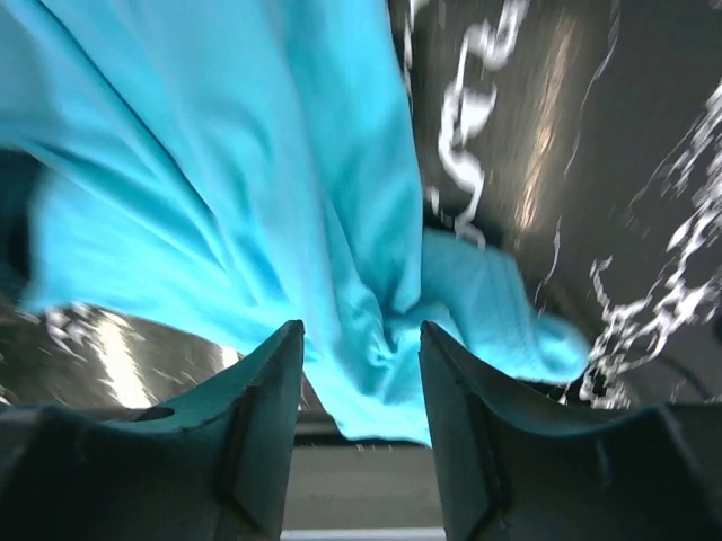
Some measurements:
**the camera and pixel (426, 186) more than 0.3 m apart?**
no

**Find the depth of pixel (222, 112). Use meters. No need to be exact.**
~0.17 m

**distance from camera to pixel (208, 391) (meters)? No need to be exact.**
~0.09 m

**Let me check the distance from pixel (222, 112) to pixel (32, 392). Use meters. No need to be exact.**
~0.25 m

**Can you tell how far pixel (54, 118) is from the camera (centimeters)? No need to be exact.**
~19 cm

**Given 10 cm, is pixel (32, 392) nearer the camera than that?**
no

